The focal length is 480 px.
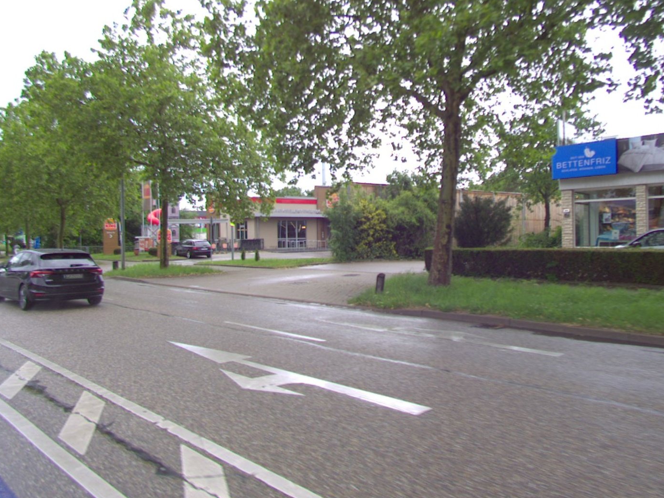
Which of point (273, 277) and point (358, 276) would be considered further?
point (273, 277)

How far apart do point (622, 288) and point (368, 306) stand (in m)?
5.84

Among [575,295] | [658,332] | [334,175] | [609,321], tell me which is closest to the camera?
[658,332]

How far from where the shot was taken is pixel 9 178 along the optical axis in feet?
105

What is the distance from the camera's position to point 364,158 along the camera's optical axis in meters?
17.2

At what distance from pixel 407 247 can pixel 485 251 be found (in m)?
13.8

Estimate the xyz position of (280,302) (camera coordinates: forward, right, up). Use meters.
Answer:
(13.27, -1.40, -1.42)

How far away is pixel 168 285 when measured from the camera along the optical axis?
19808mm

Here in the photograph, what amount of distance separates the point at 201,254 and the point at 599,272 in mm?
30383

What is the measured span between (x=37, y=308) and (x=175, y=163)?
31.6ft

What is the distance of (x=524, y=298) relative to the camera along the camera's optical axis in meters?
9.74

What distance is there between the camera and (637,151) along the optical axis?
1921cm

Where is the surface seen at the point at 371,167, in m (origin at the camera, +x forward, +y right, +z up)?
(17.58, 1.48, 2.92)

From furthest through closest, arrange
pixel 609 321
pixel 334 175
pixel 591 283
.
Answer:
pixel 334 175, pixel 591 283, pixel 609 321

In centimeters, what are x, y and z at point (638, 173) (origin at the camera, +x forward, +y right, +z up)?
(1935, 1292, 308)

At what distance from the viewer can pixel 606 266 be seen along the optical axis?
13.0m

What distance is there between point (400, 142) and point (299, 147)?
3.62 m

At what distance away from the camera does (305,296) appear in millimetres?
14150

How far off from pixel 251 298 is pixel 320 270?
9.05 metres

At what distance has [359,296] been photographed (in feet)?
44.8

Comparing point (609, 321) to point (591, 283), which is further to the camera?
point (591, 283)

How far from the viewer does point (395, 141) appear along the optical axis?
15758 mm

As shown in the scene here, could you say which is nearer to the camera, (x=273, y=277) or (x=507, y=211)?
(x=507, y=211)
